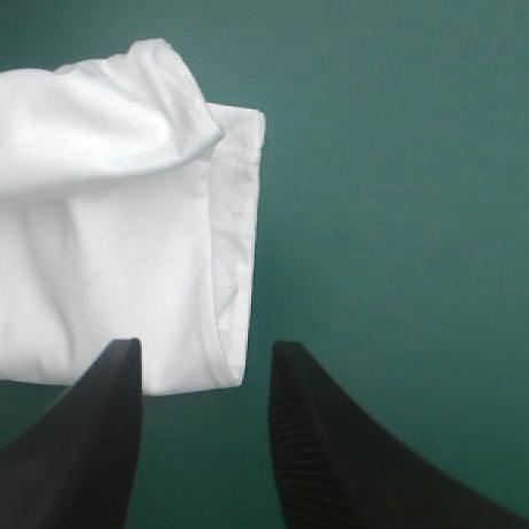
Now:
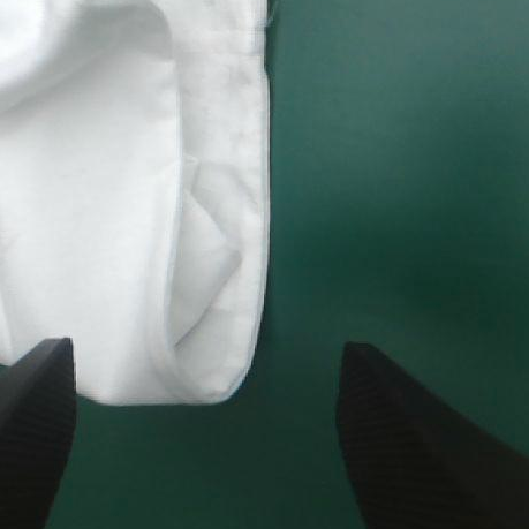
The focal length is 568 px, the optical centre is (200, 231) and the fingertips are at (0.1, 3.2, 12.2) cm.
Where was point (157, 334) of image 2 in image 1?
[212, 338]
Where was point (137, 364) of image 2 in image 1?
[191, 361]
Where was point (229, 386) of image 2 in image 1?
[239, 376]
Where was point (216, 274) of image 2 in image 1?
[222, 304]
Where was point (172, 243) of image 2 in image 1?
[211, 280]
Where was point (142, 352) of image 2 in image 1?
[197, 351]
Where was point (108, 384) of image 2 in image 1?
[162, 378]
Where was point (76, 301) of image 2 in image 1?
[137, 320]
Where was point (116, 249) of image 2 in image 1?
[168, 284]
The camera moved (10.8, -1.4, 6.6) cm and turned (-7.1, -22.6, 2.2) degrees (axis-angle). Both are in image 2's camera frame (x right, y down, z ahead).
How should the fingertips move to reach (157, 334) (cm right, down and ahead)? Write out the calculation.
Match in image 1: (212, 338)
Lens distortion: small
Without the rotation = (212, 338) rotated by (7.1, 22.6, -2.2) degrees = (452, 267)
Parallax in x = 452 - 157 = 295 px
Pixels from centre = 452 - 200 = 252 px
Depth = (focal length * move right - pixels from centre * move ahead) / parallax = (568 * 10.8 - 252 * 6.6) / 295 = (6134.4 - 1663.2) / 295 = 4471.2 / 295 = 15.2 cm
Right of the camera = (x - centre x) * depth / focal length = (157 - 200) * 15.2 / 568 = -1.2 cm
Down from the camera = (y - centre y) * depth / focal length = (334 - 231) * 15.2 / 568 = 2.8 cm
From the fingertips = (right, down, depth) - fingertips = (-1.2, 2.8, 15.2) - (0.1, 3.2, 12.2) = (-1.3, -0.4, 3.0) cm
Between the fingers? no
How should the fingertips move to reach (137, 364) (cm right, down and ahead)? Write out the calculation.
Match in image 1: (191, 361)
Lens distortion: small
Without the rotation = (191, 361) rotated by (7.1, 22.6, -2.2) degrees = (428, 291)
Parallax in x = 428 - 137 = 291 px
Pixels from centre = 428 - 200 = 228 px
Depth = (focal length * move right - pixels from centre * move ahead) / parallax = (568 * 10.8 - 228 * 6.6) / 291 = (6134.4 - 1504.8) / 291 = 4629.6 / 291 = 15.9 cm
Right of the camera = (x - centre x) * depth / focal length = (137 - 200) * 15.9 / 568 = -1.8 cm
Down from the camera = (y - centre y) * depth / focal length = (364 - 231) * 15.9 / 568 = 3.7 cm
From the fingertips = (right, down, depth) - fingertips = (-1.8, 3.7, 15.9) - (0.1, 3.2, 12.2) = (-1.9, 0.5, 3.7) cm
Between the fingers? no
